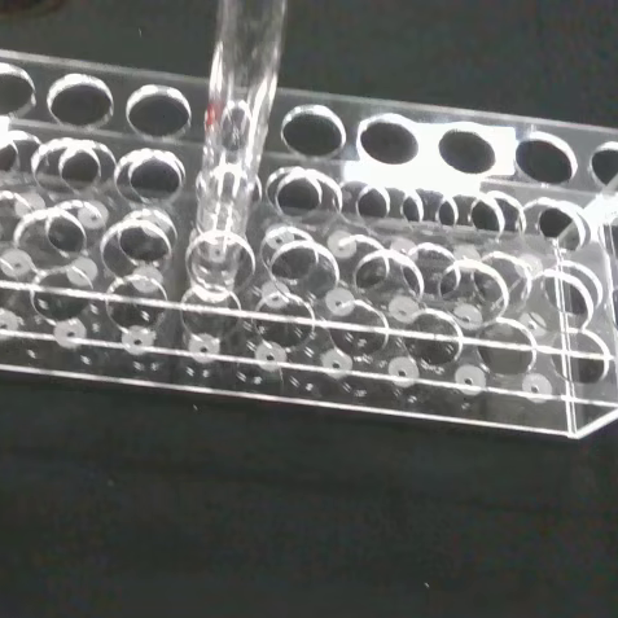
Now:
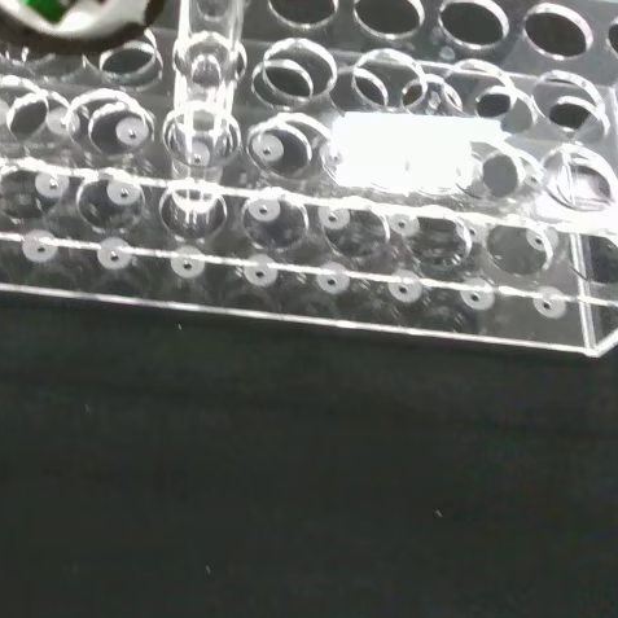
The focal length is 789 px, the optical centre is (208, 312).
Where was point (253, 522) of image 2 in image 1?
[260, 595]
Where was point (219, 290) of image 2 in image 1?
[232, 376]
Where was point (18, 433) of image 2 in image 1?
[50, 509]
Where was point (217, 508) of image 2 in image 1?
[228, 581]
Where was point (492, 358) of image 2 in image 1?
[482, 440]
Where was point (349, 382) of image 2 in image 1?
[350, 462]
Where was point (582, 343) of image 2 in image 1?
[565, 428]
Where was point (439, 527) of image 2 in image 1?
[429, 601]
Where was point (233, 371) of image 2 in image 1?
[244, 451]
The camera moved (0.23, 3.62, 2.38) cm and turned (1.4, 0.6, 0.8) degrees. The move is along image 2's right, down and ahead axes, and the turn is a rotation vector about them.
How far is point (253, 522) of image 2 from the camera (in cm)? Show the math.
Match in image 1: (260, 595)
Lens distortion: small
Without the rotation = (260, 595) rotated by (-1.4, -0.6, -0.8) degrees = (256, 616)
Parallax in y = 616 - 522 = 94 px
Pixels from centre = 616 - 312 = 304 px
Depth = (focal length * move down - pixels from centre * move ahead) / parallax = (789 * 3.62 - 304 * 2.38) / 94 = (2856.18 - 723.52) / 94 = 2132.66 / 94 = 22.7 cm
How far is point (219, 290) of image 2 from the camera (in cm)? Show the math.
Match in image 1: (232, 376)
Lens distortion: small
Without the rotation = (232, 376) rotated by (-1.4, -0.6, -0.8) degrees = (225, 395)
Parallax in y = 395 - 290 = 105 px
Pixels from centre = 395 - 312 = 83 px
Depth = (focal length * move down - pixels from centre * move ahead) / parallax = (789 * 3.62 - 83 * 2.38) / 105 = (2856.18 - 197.54) / 105 = 2658.64 / 105 = 25.3 cm
